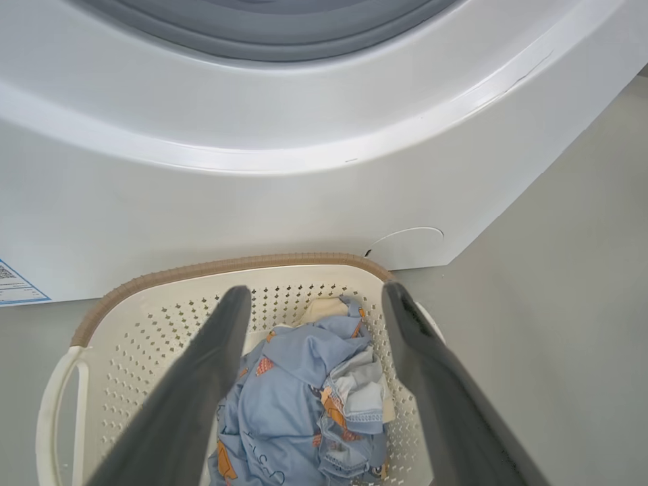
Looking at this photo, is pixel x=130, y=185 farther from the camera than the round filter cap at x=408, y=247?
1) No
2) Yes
1
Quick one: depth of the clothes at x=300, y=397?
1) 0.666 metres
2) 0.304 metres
2
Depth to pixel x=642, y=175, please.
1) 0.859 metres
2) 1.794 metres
1
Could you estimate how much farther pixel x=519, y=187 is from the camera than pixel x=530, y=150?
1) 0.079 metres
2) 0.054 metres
2
